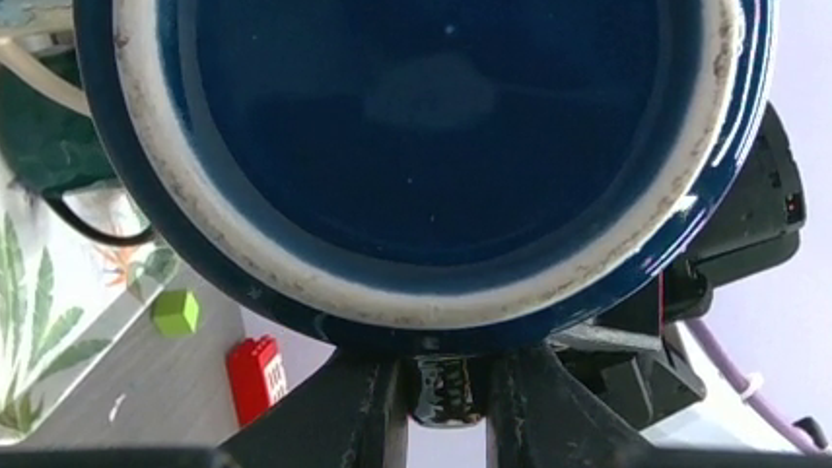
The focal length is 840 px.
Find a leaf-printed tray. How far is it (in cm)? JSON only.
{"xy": [22, 298], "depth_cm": 44.8}
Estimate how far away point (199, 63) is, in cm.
10.3
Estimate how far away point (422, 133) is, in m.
0.106
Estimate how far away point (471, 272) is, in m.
0.106
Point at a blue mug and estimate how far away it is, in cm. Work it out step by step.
Location: (422, 2)
Endpoints: (78, 48), (768, 48)
Size in pixels = 768 − 78 = 690 px
Real size ≈ 8.0 cm
Distance = focal length × real size ÷ size in pixels = 840 × 8.0 ÷ 690 = 9.7 cm
